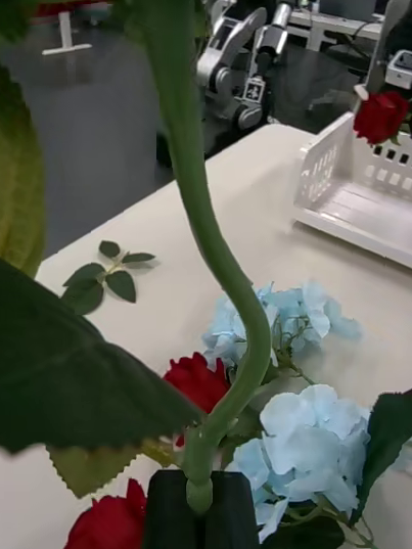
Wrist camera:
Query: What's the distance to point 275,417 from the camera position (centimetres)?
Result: 30.7 centimetres or so.
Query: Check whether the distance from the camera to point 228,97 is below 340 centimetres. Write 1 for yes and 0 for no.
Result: 1
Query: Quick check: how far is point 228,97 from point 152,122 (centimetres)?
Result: The distance is about 96.1 centimetres.
